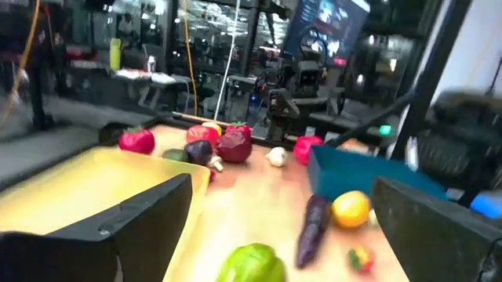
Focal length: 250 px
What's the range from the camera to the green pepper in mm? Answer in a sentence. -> The green pepper sits about 246 millimetres away.
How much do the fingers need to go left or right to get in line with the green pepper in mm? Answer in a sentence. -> That's 12 millimetres left.
